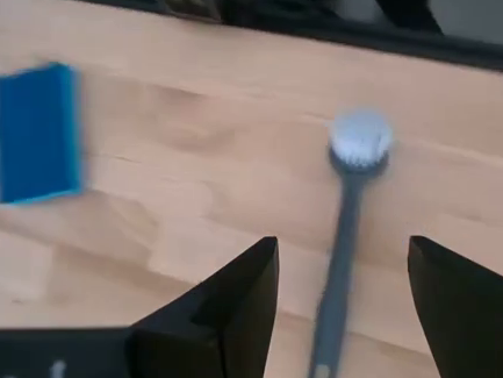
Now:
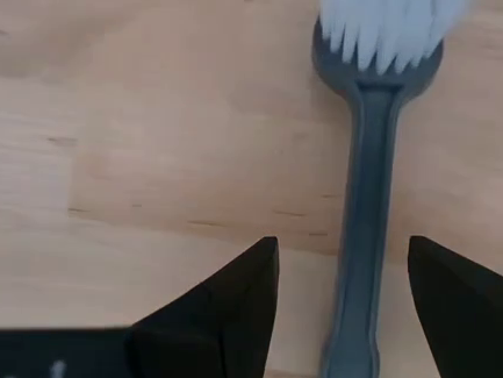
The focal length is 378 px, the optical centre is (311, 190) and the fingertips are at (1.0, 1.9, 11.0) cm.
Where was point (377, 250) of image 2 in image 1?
[353, 249]
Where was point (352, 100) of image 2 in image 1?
[343, 177]
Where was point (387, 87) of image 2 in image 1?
[359, 172]
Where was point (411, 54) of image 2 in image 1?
[367, 157]
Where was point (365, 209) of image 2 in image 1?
[349, 227]
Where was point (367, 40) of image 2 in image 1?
[347, 149]
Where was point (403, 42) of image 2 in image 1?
[362, 151]
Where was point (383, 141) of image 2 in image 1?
[355, 197]
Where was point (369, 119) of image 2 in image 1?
[349, 186]
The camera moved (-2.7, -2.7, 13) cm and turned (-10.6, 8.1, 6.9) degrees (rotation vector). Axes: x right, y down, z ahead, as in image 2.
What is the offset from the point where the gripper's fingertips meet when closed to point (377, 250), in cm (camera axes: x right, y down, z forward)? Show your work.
Match in image 1: (353, 249)
Lens distortion: small
Corrected for the turn = (353, 249) rotated by (10.6, -8.1, -6.9) degrees = (302, 176)
Shift in x = 302 - 377 = -75 px
Pixels from centre = 302 - 311 = -9 px
Depth = (focal length * move right - pixels from centre * move ahead) / shift = (378 * (-2.7) - (-9) * 13) / (-75) = (-1020.6 - (-117)) / (-75) = -903.6 / (-75) = 12.0 cm
Right of the camera = (x - centre x) * depth / focal length = (377 - 311) * 12.0 / 378 = 2.1 cm
Down from the camera = (y - centre y) * depth / focal length = (250 - 190) * 12.0 / 378 = 1.9 cm
Offset = (right, down, depth) - fingertips = (2.1, 1.9, 12.0) - (1.0, 1.9, 11.0) = (1.1, 0.0, 1.0) cm
Would closing now pinch that exact spot? maybe
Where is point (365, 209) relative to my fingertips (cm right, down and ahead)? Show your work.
Match in image 1: (349, 227)
Lens distortion: small
Corrected for the turn = (349, 227) rotated by (10.6, -8.1, -6.9) degrees = (295, 155)
Shift in x = 295 - 365 = -70 px
Pixels from centre = 295 - 311 = -16 px
Depth = (focal length * move right - pixels from centre * move ahead) / shift = (378 * (-2.7) - (-16) * 13) / (-70) = (-1020.6 - (-208)) / (-70) = -812.6 / (-70) = 11.6 cm
Right of the camera = (x - centre x) * depth / focal length = (365 - 311) * 11.6 / 378 = 1.7 cm
Down from the camera = (y - centre y) * depth / focal length = (209 - 190) * 11.6 / 378 = 0.6 cm
Offset = (right, down, depth) - fingertips = (1.7, 0.6, 11.6) - (1.0, 1.9, 11.0) = (0.7, -1.3, 0.6) cm
Would closing now pinch that exact spot? maybe
